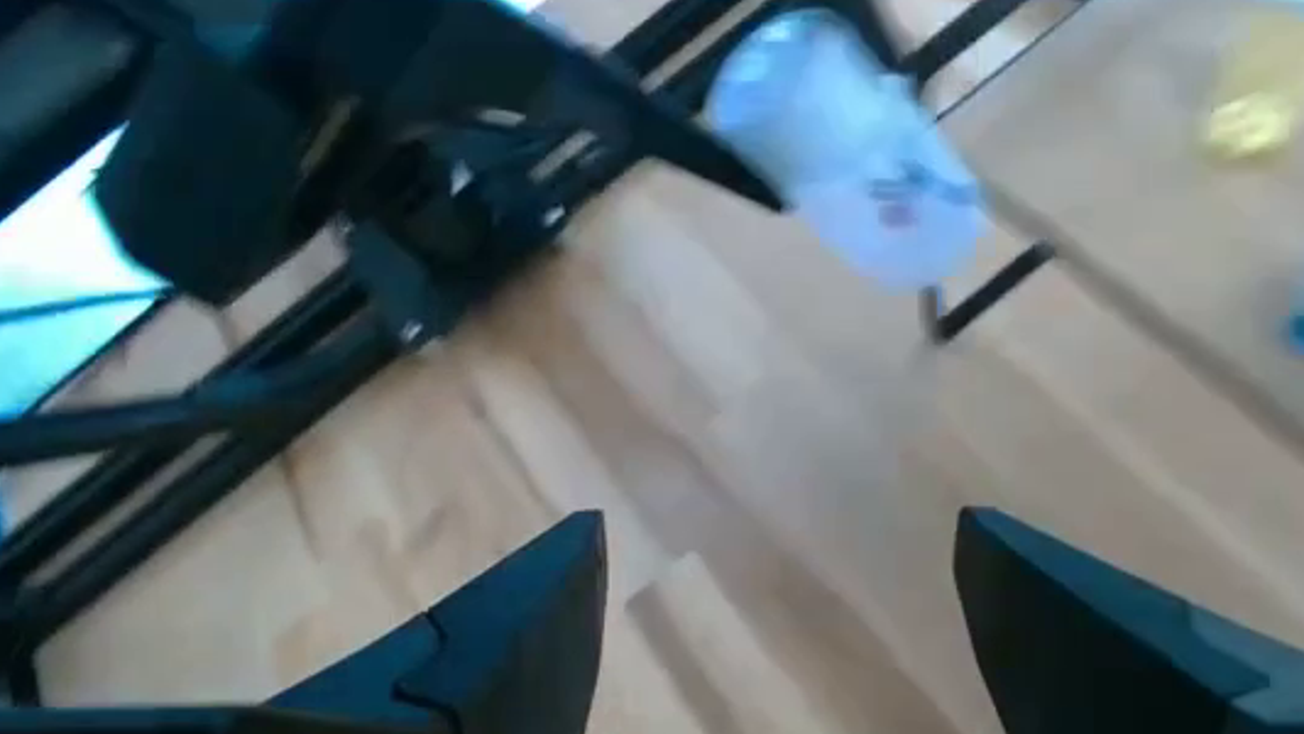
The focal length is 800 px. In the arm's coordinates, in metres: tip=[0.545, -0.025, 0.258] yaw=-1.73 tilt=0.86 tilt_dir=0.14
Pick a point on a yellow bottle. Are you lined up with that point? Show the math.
Yellow bottle: at (1297, 15)
Spot straight below the gripper: (942, 710)
Offset right in the image ~ 0.112 m
Offset up in the image ~ 0.131 m
Image right, in the arm's axes = (cos(yaw), sin(yaw)) = (cos(-1.73), sin(-1.73)) = (-0.159, -0.987)
Image up, in the arm's axes = (-sin(yaw), cos(yaw)) = (0.987, -0.159)
Move = offset right * image right + offset up * image up = 0.112 * (-0.159, -0.987) + 0.131 * (0.987, -0.159) = (0.111, -0.131) m
New position = tip + move = (0.545, -0.025) + (0.111, -0.131) = (0.656, -0.156) m
Distance to move = sqrt(0.111**2 + (-0.131)**2) = 0.172 m
Lined up (within 0.02 m)? 0.172 >= 0.02, so no
